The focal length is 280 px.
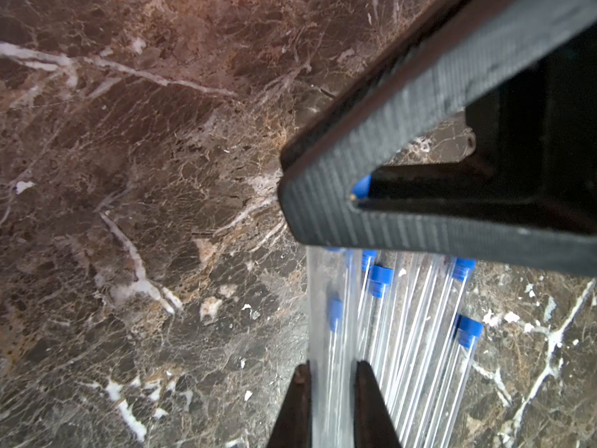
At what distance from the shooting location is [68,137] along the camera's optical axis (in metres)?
0.178

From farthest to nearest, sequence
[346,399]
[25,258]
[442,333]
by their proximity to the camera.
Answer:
[442,333] → [25,258] → [346,399]

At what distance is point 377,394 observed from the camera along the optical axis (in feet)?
0.251

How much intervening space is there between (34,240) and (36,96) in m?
0.078

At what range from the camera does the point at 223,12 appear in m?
0.192

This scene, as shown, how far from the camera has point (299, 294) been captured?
0.196m

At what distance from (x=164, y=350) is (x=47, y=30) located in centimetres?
19.0

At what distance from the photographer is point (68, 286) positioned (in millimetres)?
176

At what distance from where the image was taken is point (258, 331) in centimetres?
19.1

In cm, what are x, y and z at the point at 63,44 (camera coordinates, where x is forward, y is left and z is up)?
(17.8, 13.7, 9.9)

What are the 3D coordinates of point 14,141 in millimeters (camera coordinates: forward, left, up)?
(174, 158, 44)

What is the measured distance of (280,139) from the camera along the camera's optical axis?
19.6 centimetres

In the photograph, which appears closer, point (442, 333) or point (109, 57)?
point (109, 57)

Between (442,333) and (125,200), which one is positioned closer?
(125,200)

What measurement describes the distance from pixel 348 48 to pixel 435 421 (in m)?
0.276

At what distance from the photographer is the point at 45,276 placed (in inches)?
6.87

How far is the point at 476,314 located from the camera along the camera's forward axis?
218mm

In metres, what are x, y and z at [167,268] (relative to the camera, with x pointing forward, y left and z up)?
(0.184, 0.080, -0.026)

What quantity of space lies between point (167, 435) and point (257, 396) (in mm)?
55

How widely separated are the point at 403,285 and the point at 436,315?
3.7 centimetres

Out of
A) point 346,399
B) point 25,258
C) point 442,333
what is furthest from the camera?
point 442,333

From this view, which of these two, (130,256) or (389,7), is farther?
(389,7)

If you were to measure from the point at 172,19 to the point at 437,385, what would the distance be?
0.308 metres
